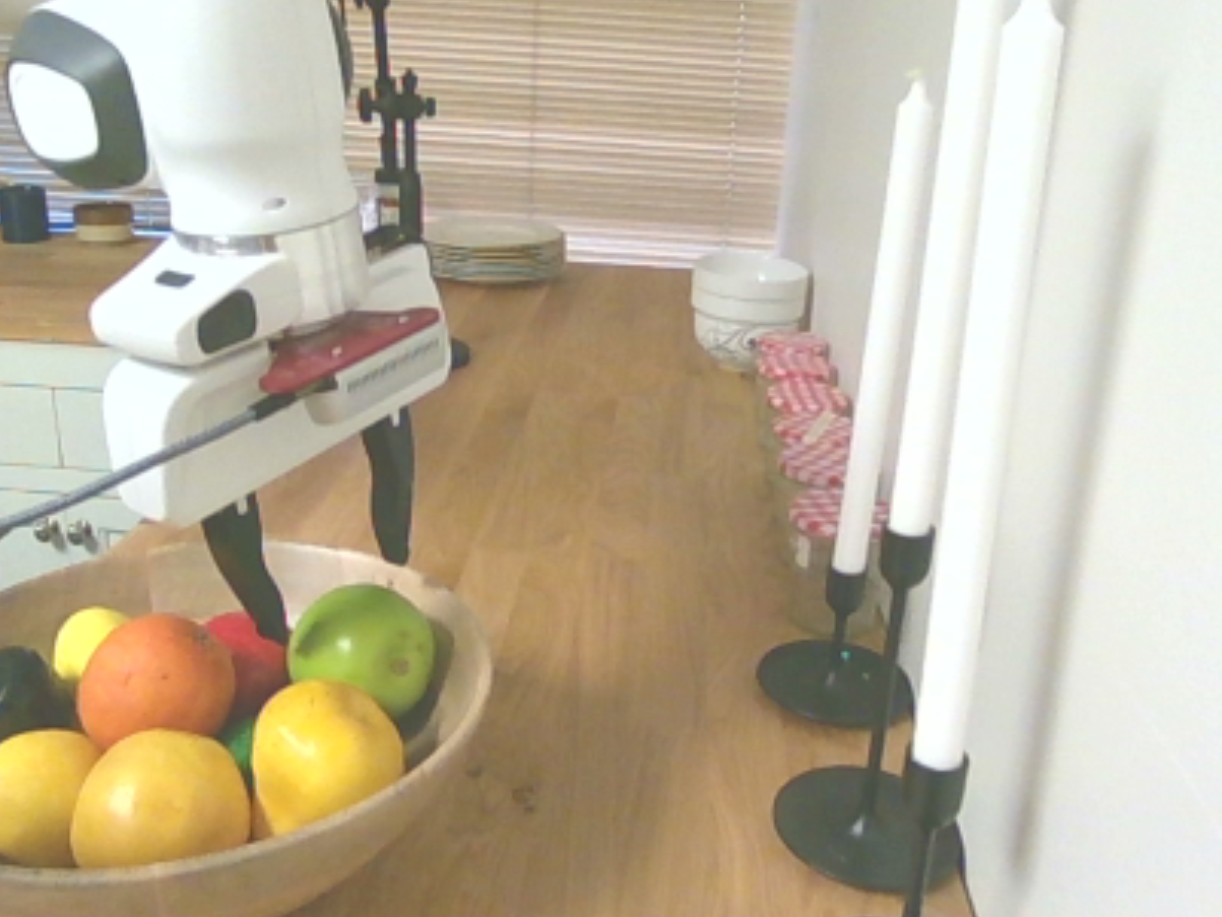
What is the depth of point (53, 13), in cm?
54.0
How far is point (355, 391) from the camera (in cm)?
61.6
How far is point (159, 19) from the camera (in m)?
0.498
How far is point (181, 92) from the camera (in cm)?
50.6
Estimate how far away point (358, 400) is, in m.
0.619
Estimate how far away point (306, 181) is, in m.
0.534
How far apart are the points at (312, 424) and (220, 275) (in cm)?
10.0
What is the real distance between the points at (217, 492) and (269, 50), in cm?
20.2
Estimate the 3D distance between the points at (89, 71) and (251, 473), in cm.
19.4
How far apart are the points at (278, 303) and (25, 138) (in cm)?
15.6
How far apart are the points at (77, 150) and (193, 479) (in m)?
0.159
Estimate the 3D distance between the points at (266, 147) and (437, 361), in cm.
17.7
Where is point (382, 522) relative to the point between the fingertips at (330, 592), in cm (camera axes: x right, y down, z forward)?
2.6, -3.7, 1.6
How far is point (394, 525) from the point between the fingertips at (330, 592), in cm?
5.0
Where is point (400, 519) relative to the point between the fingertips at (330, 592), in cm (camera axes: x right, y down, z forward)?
3.6, -3.9, 1.6
